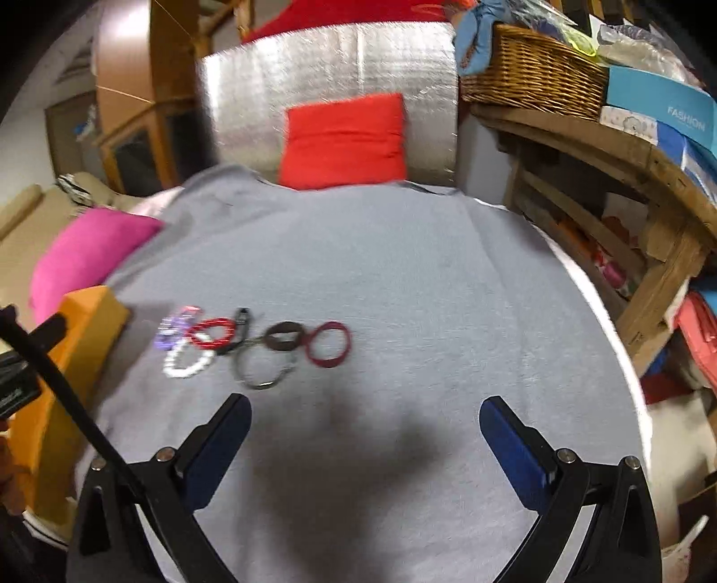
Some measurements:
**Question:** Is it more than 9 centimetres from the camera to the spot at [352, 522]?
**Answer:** Yes.

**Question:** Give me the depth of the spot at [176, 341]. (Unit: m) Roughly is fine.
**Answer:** 0.29 metres.

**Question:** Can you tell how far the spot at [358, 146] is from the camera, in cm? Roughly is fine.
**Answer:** 73 centimetres.

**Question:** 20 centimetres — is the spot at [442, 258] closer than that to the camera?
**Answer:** No.

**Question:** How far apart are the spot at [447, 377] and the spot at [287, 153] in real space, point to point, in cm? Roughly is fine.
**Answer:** 87 centimetres.

